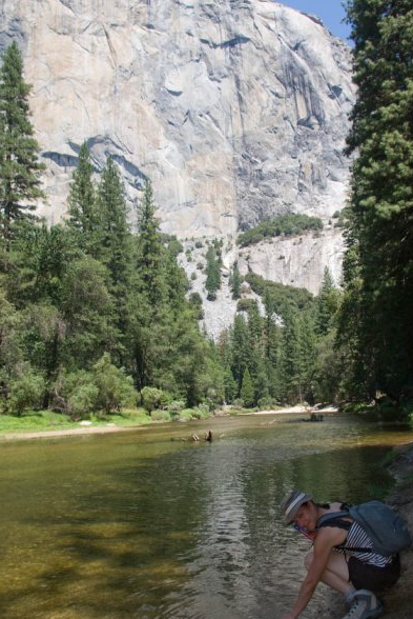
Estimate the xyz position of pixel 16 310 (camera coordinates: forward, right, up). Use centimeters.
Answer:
(4250, -1455, -5)

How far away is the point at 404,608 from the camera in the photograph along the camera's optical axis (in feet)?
15.5

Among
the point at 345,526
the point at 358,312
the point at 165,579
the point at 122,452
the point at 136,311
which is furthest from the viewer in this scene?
the point at 136,311

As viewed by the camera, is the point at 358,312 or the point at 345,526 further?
the point at 358,312

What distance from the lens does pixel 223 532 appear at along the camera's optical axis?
913cm

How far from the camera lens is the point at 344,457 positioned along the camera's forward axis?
1676cm

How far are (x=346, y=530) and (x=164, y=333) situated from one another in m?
54.5

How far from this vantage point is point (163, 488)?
13.4 m

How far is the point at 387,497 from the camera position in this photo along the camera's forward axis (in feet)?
33.3

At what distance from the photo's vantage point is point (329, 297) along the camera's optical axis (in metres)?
51.7

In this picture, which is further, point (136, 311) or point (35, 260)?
point (136, 311)

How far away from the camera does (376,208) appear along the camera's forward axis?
66.4ft

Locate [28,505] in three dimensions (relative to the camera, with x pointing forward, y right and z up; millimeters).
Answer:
(11925, -3853, -4253)

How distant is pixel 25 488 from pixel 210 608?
9537 mm

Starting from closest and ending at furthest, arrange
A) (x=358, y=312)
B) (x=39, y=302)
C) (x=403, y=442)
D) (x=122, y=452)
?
1. (x=403, y=442)
2. (x=122, y=452)
3. (x=358, y=312)
4. (x=39, y=302)

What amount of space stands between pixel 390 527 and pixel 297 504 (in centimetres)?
82

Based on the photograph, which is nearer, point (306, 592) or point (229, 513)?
point (306, 592)

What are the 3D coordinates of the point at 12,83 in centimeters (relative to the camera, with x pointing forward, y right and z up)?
(4825, -1667, 1931)

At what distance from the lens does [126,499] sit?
484 inches

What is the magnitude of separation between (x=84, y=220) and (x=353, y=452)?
4500 centimetres

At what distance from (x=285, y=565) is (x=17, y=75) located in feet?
167

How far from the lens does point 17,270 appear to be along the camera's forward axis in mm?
42998

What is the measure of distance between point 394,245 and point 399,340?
5776mm
